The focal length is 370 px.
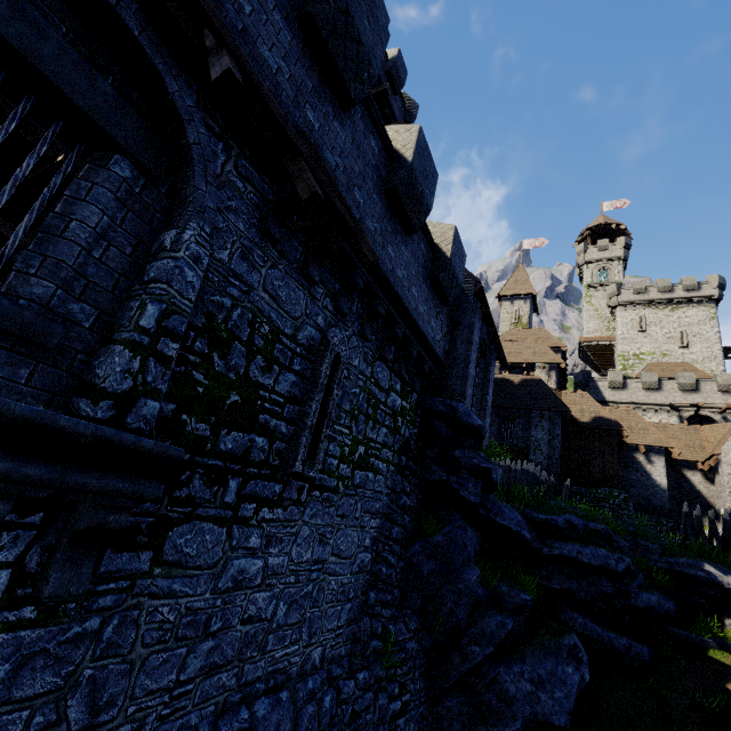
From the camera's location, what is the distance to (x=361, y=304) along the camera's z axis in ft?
24.9

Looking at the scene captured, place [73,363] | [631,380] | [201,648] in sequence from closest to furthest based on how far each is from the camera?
[73,363] < [201,648] < [631,380]

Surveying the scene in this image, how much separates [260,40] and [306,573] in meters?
7.72

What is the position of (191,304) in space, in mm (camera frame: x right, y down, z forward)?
(-1912, -671, 4012)

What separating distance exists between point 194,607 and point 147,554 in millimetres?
1028

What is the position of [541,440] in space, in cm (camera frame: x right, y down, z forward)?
(1069, 453, 2214)

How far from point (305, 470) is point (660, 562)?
1697 cm

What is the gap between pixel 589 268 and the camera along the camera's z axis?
5550cm

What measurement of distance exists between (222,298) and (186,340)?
0.73m

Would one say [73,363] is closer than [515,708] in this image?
Yes

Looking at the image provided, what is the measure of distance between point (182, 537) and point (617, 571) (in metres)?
14.5

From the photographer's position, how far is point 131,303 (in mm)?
3846

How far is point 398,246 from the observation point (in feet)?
26.8

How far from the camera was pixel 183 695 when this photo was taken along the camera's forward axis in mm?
4195

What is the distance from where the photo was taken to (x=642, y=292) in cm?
4750

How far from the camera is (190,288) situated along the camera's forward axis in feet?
13.1

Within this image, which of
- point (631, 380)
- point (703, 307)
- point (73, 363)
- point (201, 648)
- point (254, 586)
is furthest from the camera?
point (703, 307)

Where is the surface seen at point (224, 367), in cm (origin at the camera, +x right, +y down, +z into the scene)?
(-179, 2, 463)

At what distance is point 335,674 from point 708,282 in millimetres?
59152

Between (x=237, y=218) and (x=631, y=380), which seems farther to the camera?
(x=631, y=380)

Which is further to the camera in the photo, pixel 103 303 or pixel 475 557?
pixel 475 557

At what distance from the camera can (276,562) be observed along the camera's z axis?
5.50 metres

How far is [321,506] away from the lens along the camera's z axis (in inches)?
254
